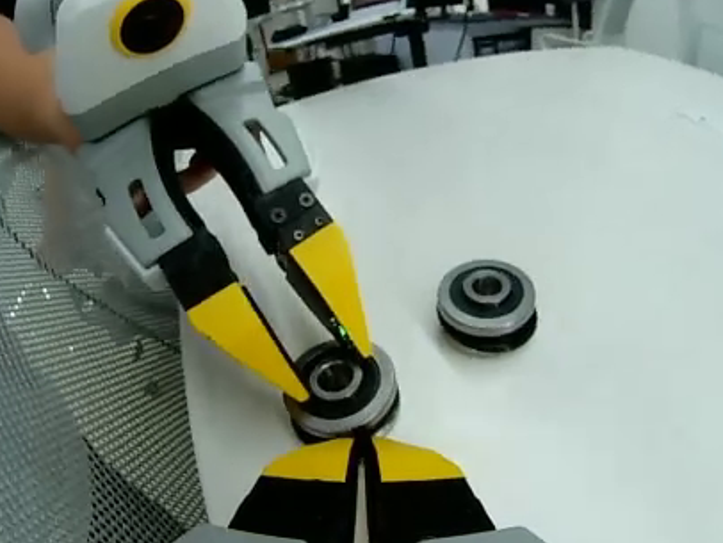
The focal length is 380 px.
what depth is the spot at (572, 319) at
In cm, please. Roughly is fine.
15 cm
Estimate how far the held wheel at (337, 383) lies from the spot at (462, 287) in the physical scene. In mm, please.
65 mm
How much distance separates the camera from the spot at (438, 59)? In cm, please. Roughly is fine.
177 cm
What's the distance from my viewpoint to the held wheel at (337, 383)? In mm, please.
132 mm
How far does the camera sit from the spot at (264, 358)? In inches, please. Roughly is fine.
5 in
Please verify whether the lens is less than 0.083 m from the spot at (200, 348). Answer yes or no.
No
